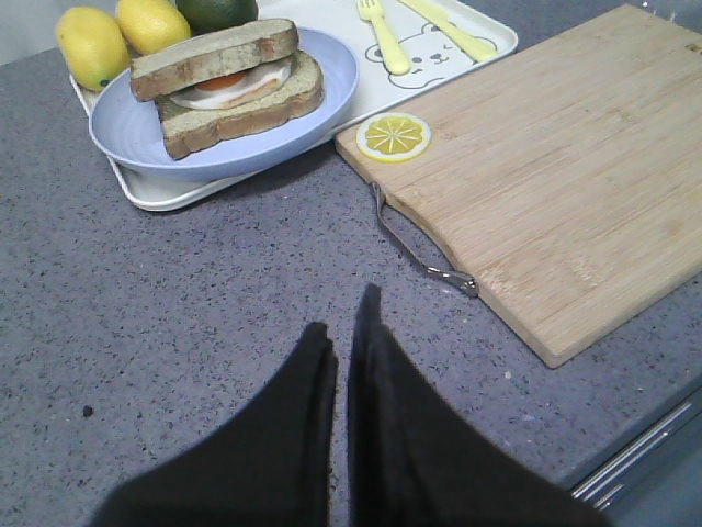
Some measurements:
the spot at column 640, row 323 camera range - 308 millimeters
distance the spot at column 235, row 357 to the spot at column 640, row 323 - 235 millimeters
the spot at column 187, row 35 z distance from camera - 541 millimeters
the spot at column 127, row 154 camera depth - 432 millimeters
the spot at column 235, row 357 vs the spot at column 125, row 78 nearer camera - The spot at column 235, row 357
